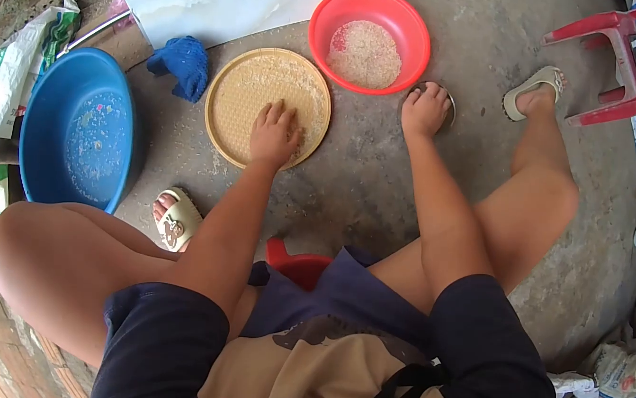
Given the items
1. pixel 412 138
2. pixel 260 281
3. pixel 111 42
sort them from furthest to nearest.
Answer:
pixel 111 42 > pixel 412 138 > pixel 260 281

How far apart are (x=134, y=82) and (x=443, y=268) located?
744mm

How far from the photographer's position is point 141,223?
60.5cm

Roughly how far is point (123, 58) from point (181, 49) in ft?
0.736

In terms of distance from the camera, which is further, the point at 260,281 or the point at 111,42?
the point at 111,42

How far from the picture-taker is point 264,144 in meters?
0.492

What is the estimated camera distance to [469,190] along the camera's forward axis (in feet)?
2.193

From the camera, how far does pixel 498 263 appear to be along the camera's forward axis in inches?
12.53

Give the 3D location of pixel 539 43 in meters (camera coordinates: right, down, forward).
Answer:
(0.691, -0.478, 0.623)

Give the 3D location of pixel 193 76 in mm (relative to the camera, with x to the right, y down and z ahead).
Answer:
(-275, -255, 550)

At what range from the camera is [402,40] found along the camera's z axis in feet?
1.880

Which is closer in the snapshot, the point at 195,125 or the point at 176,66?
the point at 176,66

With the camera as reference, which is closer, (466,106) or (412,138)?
(412,138)

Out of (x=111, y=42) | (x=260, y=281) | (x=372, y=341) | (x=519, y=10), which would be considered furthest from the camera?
(x=519, y=10)

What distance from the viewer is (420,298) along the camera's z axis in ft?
1.154

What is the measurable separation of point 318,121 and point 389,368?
498 millimetres

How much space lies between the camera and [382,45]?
60.2 cm

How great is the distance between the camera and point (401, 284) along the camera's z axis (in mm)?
380

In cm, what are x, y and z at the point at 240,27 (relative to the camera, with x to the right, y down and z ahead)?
(-18.4, -37.7, 55.9)

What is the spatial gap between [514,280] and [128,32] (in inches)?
37.77

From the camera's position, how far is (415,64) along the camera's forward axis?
0.564m

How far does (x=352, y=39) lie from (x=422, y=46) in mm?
161

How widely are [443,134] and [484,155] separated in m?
0.127
